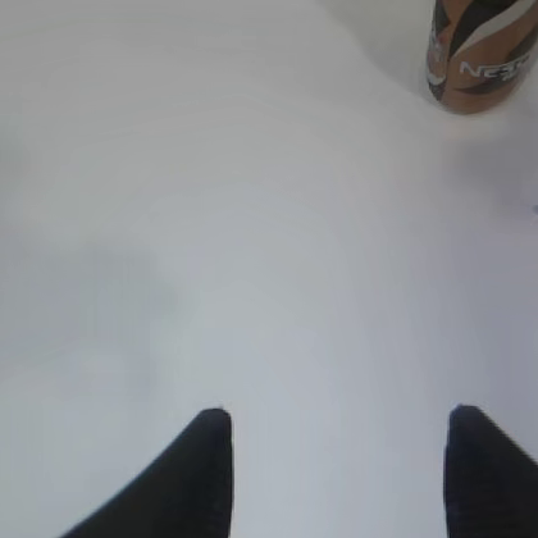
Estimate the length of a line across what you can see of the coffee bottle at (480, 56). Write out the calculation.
Real span ≈ 5.5 cm
Endpoints: (428, 56), (529, 56)
Span in pixels = 529 − 428 = 101 px
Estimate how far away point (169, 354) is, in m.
0.386
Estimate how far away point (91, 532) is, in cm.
7.7
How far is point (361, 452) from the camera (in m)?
0.369
